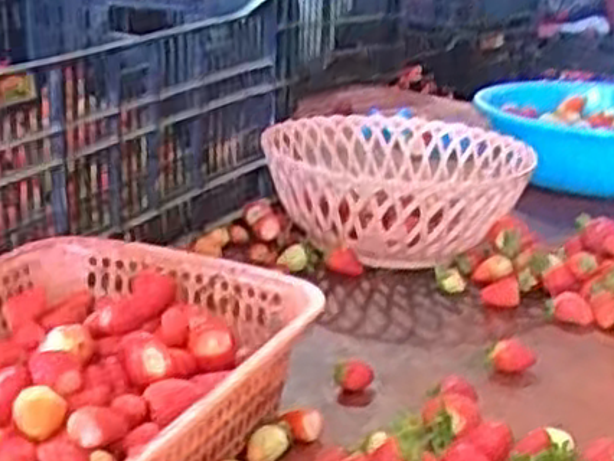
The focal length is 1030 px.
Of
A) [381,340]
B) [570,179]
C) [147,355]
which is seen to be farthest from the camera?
[570,179]

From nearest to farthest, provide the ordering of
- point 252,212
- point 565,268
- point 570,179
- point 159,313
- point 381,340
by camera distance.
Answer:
point 159,313 < point 381,340 < point 565,268 < point 252,212 < point 570,179

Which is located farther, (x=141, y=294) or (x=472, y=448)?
(x=141, y=294)

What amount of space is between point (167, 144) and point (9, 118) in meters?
0.235

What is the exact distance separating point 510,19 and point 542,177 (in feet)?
5.726

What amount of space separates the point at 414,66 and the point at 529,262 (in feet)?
4.650

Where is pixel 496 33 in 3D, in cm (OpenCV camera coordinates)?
(50.8, -52.9, 280.1)

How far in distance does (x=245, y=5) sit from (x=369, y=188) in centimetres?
26.8

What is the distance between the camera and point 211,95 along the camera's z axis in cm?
99.1

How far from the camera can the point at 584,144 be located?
122.4 cm

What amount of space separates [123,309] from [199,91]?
1.032 ft

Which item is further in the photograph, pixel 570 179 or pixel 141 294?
pixel 570 179

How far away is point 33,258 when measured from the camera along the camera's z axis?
29.98 inches

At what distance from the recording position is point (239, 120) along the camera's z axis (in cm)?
105.9

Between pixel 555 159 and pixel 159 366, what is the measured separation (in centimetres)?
72.7

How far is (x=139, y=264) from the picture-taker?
766mm

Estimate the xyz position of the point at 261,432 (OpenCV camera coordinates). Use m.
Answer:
(-0.029, 0.129, 0.654)

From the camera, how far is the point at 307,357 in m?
0.819

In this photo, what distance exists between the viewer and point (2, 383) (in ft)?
2.051

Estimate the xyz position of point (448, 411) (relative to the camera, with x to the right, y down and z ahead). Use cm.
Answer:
(9.1, 11.7, 66.9)

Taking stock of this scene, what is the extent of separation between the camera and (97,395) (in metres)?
0.620

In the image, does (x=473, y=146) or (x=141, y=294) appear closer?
(x=141, y=294)

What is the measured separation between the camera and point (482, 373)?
0.781 metres
